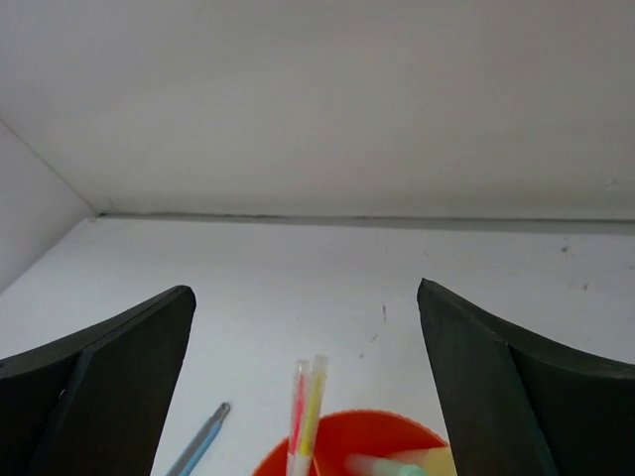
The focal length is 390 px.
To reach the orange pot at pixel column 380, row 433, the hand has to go right.
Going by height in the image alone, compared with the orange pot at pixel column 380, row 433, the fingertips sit higher.
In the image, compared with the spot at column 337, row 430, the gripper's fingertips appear higher.
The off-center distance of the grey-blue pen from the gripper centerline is 4.3 in left.
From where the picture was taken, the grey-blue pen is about 14.0 in away.
